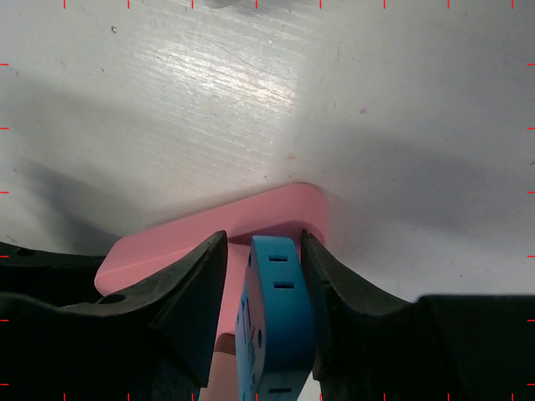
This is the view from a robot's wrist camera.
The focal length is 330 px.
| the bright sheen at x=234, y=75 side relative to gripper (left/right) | left |
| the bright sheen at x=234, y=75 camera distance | 6 inches |
